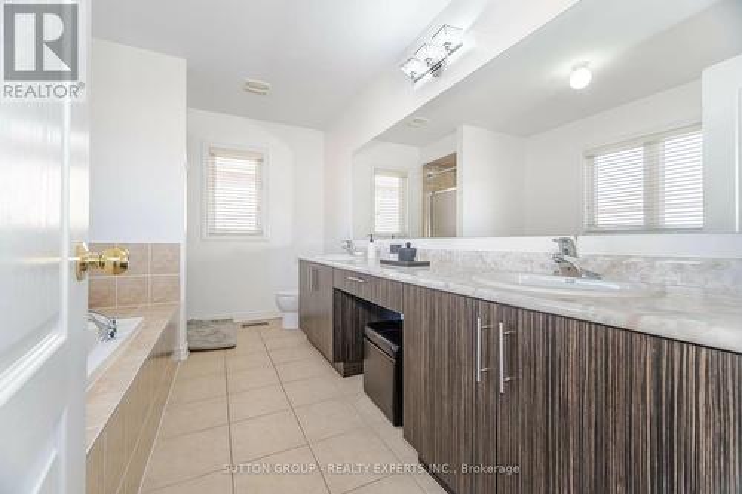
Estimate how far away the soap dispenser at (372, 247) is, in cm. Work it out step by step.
Endpoints: (370, 234), (372, 261)
Actual size ~ 23.3 cm
Apparent size = sqrt((372 - 370)**2 + (261 - 234)**2) = 27 px
Focal length ~ 300 px
Distance from the camera = focal length * actual size / apparent size = 300 * 23.3 / 27 = 258.9 cm
